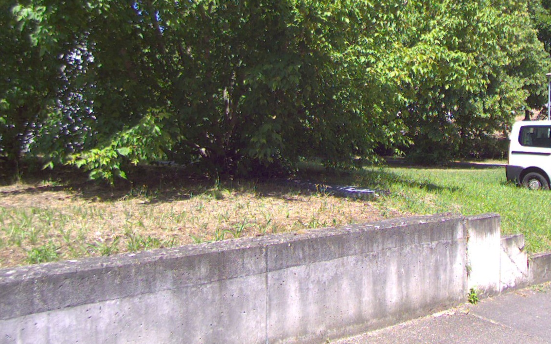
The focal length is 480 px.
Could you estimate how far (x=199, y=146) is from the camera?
7902 millimetres

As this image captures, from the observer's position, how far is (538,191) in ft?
32.8

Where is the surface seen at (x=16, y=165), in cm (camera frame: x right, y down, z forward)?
(-409, -11, 779)

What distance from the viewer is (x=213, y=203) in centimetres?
469

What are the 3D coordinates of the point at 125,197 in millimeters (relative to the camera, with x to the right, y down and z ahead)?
(-1539, 249, 5031)

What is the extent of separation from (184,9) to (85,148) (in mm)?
1692

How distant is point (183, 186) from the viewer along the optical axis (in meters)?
5.99

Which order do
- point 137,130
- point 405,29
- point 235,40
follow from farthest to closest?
1. point 405,29
2. point 235,40
3. point 137,130

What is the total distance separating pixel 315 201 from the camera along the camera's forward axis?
4.90 metres

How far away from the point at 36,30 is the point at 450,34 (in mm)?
5429

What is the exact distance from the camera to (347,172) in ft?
28.3

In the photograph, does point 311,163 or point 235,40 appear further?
point 311,163

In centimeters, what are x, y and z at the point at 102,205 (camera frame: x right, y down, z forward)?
(-159, 29, 450)

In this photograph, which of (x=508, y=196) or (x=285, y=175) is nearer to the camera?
(x=285, y=175)

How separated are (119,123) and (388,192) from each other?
11.2ft

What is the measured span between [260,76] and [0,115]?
3683 millimetres

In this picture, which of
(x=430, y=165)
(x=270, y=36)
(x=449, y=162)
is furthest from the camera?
(x=449, y=162)

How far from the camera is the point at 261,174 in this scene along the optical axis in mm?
7968

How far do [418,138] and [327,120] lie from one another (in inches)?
552

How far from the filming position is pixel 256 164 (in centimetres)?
772

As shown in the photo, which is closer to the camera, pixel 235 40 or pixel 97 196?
pixel 97 196

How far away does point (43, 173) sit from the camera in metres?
7.05

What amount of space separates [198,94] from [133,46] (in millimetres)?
1871
